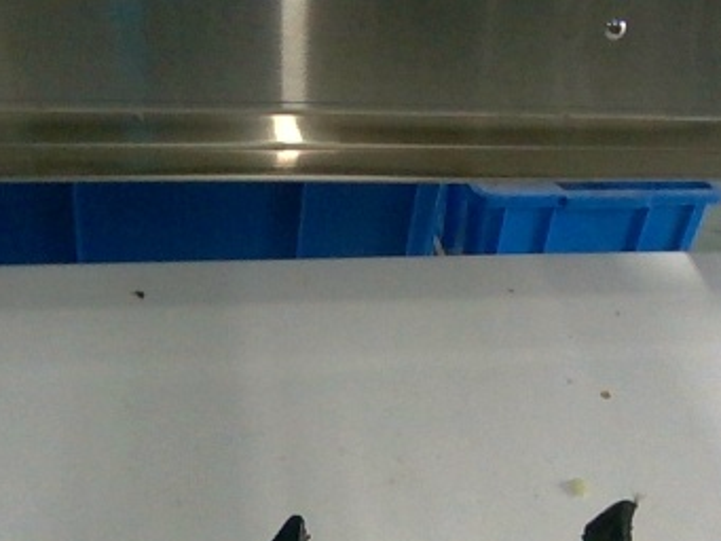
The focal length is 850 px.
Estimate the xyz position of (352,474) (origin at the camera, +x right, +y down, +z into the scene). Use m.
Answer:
(-0.004, 0.090, 0.368)

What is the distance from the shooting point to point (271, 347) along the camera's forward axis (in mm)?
425

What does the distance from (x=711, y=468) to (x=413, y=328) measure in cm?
16.0

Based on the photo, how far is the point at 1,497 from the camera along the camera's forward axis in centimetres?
34.6

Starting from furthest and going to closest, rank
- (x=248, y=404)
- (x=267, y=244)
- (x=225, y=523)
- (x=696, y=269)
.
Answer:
(x=267, y=244)
(x=696, y=269)
(x=248, y=404)
(x=225, y=523)

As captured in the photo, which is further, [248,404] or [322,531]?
[248,404]

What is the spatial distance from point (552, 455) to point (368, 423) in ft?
0.284

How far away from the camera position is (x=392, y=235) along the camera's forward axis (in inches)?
32.40

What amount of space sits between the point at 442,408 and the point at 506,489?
52mm

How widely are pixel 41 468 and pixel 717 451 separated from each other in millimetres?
309

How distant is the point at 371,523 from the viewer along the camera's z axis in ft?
1.150

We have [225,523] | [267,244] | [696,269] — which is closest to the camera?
[225,523]

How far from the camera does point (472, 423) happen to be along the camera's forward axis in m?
0.397

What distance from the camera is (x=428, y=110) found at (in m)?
0.372

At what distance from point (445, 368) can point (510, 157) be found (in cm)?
10.8

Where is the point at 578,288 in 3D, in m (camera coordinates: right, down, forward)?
(0.123, 0.010, 0.477)

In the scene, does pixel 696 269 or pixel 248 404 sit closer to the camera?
pixel 248 404

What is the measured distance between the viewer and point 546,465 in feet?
1.249

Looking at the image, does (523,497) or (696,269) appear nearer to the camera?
(523,497)

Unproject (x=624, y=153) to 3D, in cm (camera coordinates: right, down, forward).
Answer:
(12.4, -5.5, 40.2)

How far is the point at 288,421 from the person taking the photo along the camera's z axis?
1.278 feet

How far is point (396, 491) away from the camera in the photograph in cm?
36.3

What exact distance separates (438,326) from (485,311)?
0.030 metres
